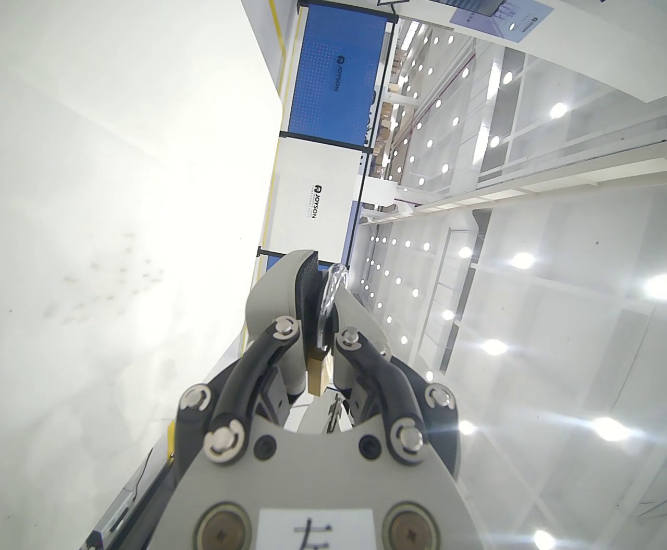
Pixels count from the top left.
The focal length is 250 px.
Query: the depth at the spot at [514, 238] (metres)? Tell me briefly.
Result: 4.35 m from the camera.
Query: How far does the camera sit from the spot at [542, 411] (metres)? Tell me briefly.
Result: Roughly 3.49 m from the viewpoint.
Query: How far does the camera sit from the spot at [500, 475] (metres)? Tell me briefly.
Result: 3.84 m, roughly.
Query: Seen from the camera, which is farther off, the spot at [295, 28] or the spot at [303, 286]? Tell me briefly.
Result: I think the spot at [295, 28].
Query: i need the depth for the spot at [578, 84]
(in metres) Tell me briefly.
Result: The depth is 3.22 m.
Query: What depth does the camera see the spot at [227, 410] at (metres)? Tell me briefly.
Result: Depth: 0.07 m.
